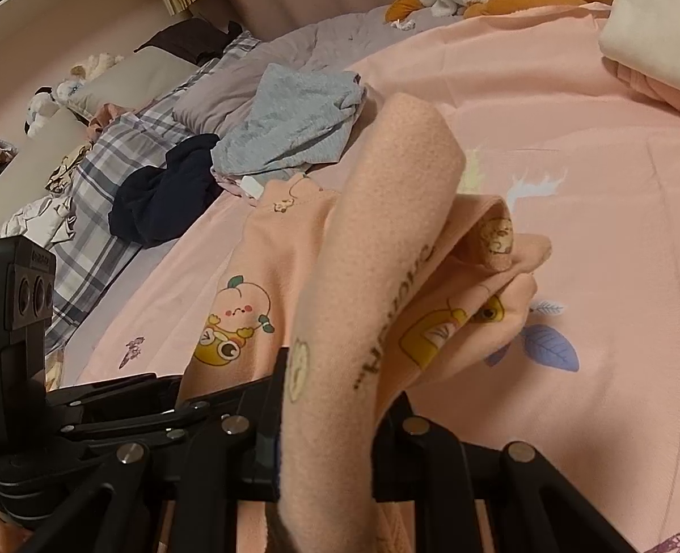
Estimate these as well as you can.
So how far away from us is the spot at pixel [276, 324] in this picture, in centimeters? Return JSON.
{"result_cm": 17.2}
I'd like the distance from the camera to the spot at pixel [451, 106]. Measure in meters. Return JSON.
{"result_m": 0.431}
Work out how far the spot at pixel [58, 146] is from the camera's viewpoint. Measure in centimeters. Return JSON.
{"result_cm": 77.6}
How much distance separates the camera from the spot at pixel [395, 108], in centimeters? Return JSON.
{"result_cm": 7.8}
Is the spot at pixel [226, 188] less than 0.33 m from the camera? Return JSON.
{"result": false}
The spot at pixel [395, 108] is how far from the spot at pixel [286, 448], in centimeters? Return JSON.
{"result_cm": 8.3}
